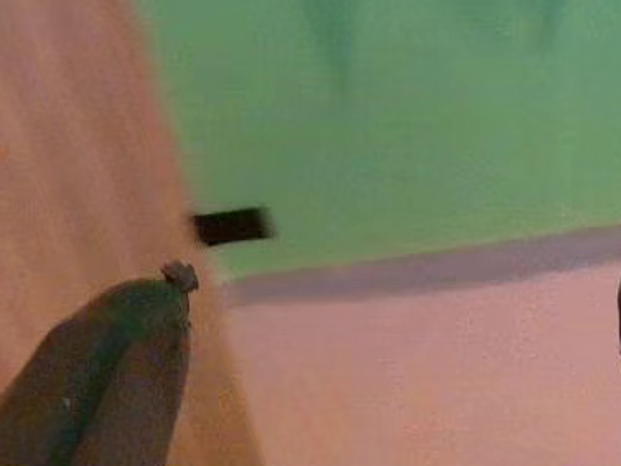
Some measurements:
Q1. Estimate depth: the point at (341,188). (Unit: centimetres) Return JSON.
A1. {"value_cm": 30.9}

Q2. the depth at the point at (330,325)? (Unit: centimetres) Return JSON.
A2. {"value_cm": 36.4}

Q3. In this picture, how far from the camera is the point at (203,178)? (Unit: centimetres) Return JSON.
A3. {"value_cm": 30.8}

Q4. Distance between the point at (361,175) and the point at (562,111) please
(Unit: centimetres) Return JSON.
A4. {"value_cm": 9.3}

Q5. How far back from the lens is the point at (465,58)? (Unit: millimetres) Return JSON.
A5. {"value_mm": 271}

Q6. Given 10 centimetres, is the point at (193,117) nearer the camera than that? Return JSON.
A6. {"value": false}

